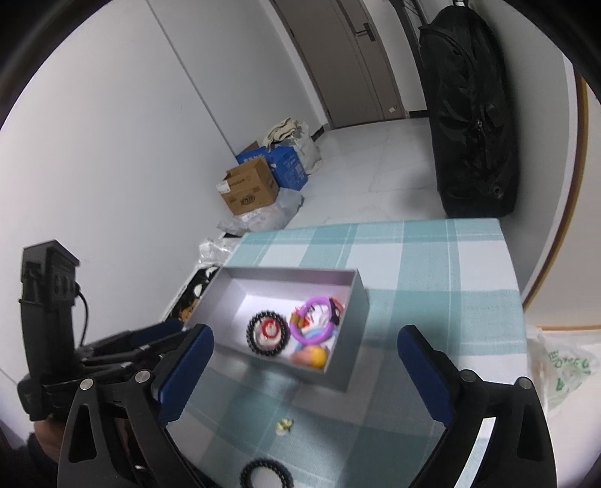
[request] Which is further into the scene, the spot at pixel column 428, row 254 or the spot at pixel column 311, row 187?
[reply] spot at pixel column 311, row 187
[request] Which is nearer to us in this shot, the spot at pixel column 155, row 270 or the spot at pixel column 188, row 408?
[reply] spot at pixel column 188, row 408
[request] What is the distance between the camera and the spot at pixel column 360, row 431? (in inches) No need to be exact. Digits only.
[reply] 6
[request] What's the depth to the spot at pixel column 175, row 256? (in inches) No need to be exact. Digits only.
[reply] 40
